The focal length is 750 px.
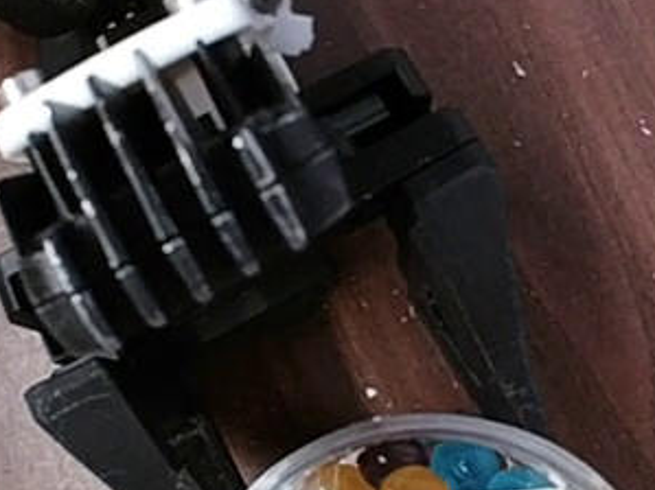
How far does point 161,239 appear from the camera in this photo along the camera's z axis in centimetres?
12.4

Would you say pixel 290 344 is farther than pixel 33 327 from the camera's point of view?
Yes

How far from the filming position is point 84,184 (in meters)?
0.125

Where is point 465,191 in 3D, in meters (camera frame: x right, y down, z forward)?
(0.027, -0.010, 0.141)

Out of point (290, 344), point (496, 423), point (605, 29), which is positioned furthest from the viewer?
point (605, 29)

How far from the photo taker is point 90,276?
13.1cm

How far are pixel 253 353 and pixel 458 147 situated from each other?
0.105m

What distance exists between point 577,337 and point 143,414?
0.133 m

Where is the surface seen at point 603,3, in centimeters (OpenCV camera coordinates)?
(9.8, -8.7, 24.4)

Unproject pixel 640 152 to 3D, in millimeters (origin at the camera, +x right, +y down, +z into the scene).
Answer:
(103, -30, 228)

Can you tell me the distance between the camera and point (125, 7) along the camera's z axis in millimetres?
160

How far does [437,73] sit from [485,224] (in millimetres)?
112

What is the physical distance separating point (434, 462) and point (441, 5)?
0.168m

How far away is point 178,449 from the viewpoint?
150 mm

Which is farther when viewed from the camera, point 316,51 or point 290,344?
point 316,51

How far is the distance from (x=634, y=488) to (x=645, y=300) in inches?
2.31

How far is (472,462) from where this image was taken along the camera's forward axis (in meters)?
0.136

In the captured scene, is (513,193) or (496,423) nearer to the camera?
(496,423)

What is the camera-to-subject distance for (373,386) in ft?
0.706

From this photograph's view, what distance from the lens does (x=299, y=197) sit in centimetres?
12.4

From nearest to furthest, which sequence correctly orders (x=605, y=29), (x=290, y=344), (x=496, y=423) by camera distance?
(x=496, y=423)
(x=290, y=344)
(x=605, y=29)

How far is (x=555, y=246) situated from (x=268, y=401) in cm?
9.9

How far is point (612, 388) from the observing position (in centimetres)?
21.0
